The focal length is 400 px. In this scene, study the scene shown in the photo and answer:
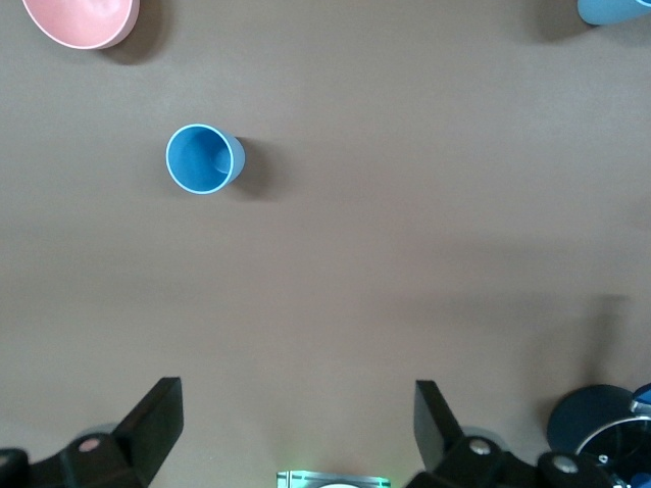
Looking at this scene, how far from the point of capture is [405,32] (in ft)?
1.647

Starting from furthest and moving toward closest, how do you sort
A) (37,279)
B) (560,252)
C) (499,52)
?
(37,279) → (560,252) → (499,52)

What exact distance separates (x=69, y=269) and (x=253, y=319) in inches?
11.64

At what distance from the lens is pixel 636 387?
1.993 feet

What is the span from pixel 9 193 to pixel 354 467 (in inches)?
27.55

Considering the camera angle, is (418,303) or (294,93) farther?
(418,303)

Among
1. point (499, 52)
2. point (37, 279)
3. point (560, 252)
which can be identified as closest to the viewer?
point (499, 52)

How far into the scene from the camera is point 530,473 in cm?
9.9

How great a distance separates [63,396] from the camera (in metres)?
0.671

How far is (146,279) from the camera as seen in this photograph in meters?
0.608

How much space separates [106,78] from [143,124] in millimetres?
75

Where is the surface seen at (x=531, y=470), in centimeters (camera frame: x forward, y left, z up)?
(10.1, -5.3, -5.9)

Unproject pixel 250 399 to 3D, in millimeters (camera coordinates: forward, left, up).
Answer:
(652, 124, -258)

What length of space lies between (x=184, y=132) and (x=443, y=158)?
334 millimetres

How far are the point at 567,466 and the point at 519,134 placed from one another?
518 mm

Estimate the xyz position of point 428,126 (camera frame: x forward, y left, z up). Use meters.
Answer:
(0.529, -0.138, 0.158)

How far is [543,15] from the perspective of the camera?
489mm

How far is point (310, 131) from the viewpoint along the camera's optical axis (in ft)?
1.769

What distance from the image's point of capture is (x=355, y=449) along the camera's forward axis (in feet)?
2.182

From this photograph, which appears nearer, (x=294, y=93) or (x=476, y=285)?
(x=294, y=93)

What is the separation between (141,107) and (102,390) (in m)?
0.469

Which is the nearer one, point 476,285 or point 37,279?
point 476,285

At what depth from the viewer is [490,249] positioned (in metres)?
0.566
